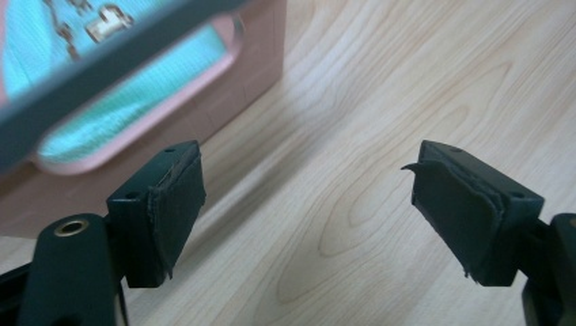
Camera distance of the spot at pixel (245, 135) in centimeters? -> 17.8
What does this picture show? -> An open robot gripper is above a light wood-grain surface, next to a pinkish container with turquoise fabric inside.
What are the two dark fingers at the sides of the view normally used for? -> Gripping and holding objects
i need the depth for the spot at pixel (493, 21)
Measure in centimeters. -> 20.7
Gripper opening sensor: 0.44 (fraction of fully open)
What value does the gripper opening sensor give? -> 0.44 of fully open
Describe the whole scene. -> Two dark gripper fingers with worn-looking pads reach in from the lower left and lower right, with bare wood-grain surface between them. At the upper left is a pinkish container with turquoise fabric in it, and a dark bar crosses in front of it. The fabric has a brown and white pattern on it.
